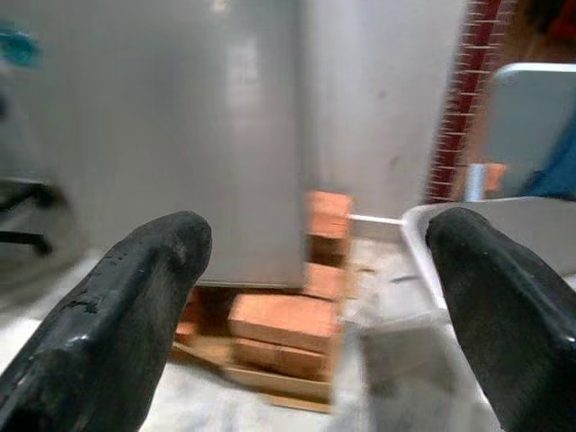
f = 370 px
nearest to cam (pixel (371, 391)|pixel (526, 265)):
pixel (526, 265)
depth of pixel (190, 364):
85.1 centimetres
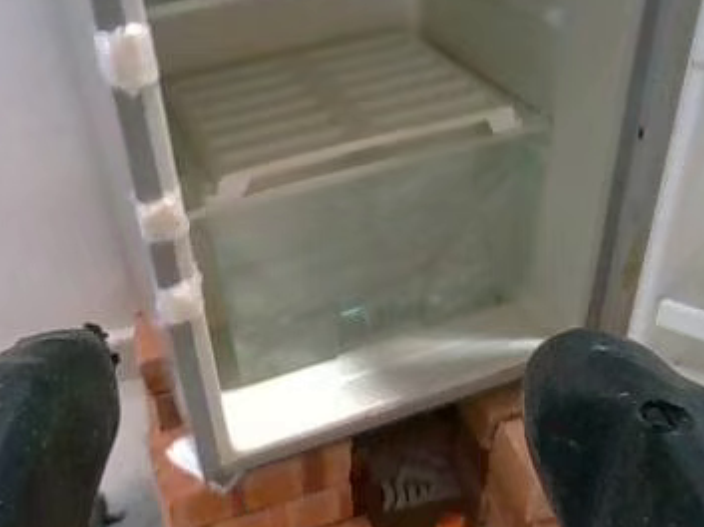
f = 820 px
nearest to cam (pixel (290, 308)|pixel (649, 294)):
pixel (649, 294)
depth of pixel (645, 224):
74.2 centimetres
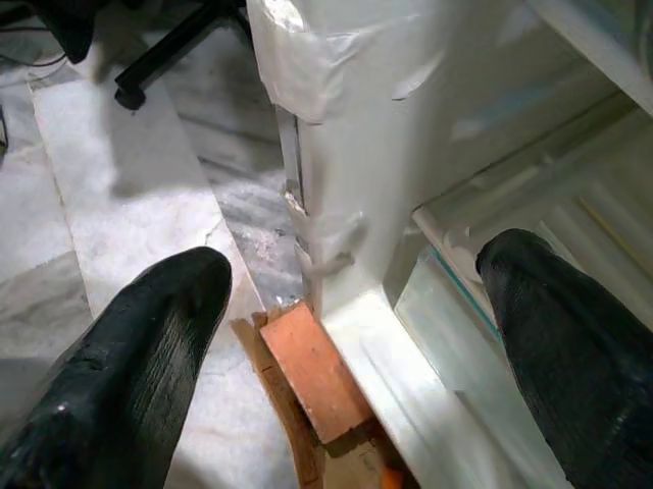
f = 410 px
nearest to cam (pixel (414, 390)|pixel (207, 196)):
pixel (414, 390)
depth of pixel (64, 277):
75.4 centimetres
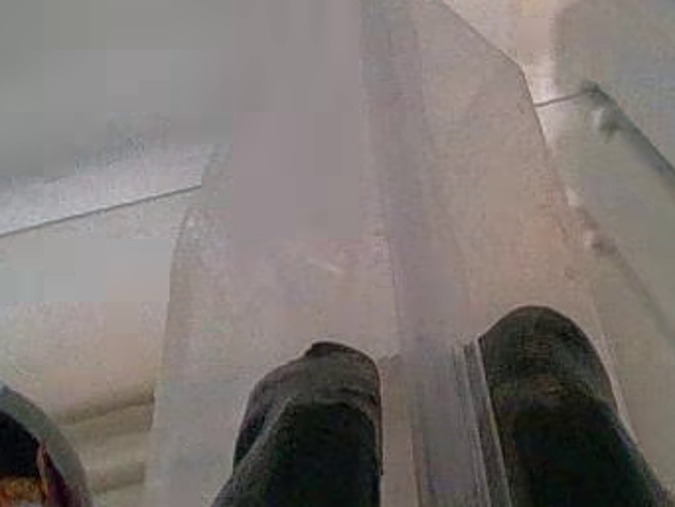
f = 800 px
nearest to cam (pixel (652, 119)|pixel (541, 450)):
pixel (541, 450)
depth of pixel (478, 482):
7.3 centimetres
